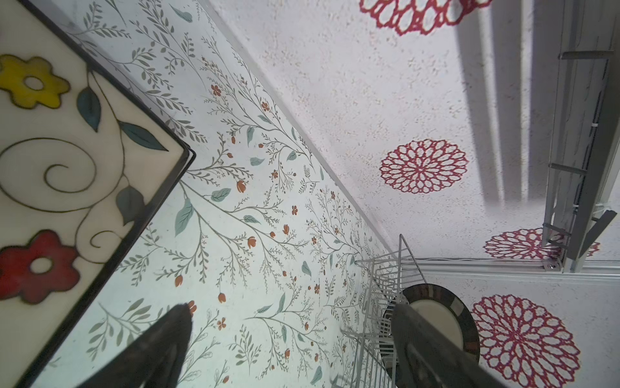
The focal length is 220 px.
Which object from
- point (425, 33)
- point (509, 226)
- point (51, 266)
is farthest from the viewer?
point (509, 226)

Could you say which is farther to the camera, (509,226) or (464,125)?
(509,226)

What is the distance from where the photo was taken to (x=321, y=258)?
16.72 inches

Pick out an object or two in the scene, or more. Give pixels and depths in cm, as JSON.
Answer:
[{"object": "flower-painted rectangular plate", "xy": [67, 168], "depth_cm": 15.2}, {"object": "round cream plate", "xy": [466, 322], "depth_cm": 43.1}]

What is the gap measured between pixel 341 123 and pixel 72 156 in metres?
0.413

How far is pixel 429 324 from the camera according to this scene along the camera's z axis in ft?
0.273

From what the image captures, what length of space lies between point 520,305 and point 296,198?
2.438 feet

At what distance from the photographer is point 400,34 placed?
0.313 m

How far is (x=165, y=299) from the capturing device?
21.5cm

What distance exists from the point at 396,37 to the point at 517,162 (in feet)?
1.108

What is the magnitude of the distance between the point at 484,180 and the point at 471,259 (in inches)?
15.17

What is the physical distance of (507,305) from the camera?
2.088 feet

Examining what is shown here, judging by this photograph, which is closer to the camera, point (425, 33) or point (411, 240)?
point (425, 33)

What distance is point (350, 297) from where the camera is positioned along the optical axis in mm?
485

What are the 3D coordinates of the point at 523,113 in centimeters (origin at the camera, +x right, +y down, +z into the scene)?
(37.4, -11.9, 35.0)

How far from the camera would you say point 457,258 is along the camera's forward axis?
2.439 ft

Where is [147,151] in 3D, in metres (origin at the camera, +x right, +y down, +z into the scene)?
(-0.126, -0.033, 0.189)

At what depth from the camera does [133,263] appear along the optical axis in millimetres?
201
